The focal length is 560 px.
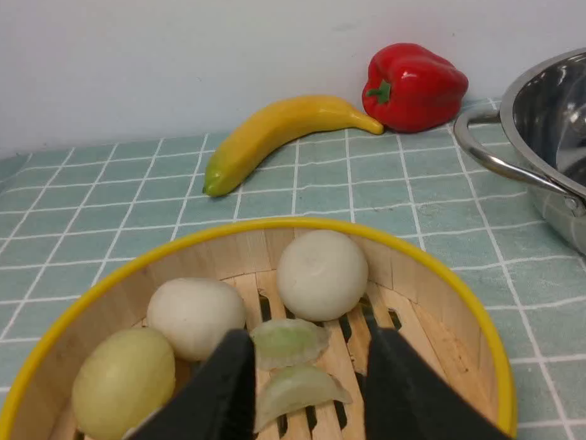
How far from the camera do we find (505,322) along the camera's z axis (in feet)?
1.043

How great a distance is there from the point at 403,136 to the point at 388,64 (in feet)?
0.208

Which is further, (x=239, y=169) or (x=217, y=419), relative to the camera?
(x=239, y=169)

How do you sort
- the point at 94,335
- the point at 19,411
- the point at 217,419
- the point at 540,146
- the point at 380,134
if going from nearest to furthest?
the point at 217,419
the point at 19,411
the point at 94,335
the point at 540,146
the point at 380,134

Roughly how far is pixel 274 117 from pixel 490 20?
0.210 m

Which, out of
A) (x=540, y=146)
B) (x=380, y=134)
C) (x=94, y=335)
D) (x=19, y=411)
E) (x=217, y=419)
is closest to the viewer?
(x=217, y=419)

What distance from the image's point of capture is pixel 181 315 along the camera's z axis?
29.4 cm

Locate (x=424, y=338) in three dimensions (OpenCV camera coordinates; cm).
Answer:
(7.2, 6.5, 30.8)

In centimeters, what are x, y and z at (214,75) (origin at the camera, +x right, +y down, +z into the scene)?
(-7.4, -13.5, 53.2)

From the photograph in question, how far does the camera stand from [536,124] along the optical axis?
0.397 m

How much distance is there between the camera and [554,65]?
408mm

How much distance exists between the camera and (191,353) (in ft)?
0.960

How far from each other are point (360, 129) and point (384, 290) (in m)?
0.221

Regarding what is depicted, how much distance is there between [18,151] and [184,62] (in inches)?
7.96

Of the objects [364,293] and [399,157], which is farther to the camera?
[399,157]

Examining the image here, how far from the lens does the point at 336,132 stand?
0.526 metres

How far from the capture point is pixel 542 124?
0.402 metres

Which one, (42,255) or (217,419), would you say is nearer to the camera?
(217,419)

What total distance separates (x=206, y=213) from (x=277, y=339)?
0.176 metres

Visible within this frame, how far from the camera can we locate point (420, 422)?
0.258 ft

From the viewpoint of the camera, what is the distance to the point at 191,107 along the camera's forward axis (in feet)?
1.813

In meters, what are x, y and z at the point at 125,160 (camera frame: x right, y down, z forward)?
(-0.157, -0.056, 0.534)

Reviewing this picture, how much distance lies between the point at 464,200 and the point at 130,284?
24.3cm
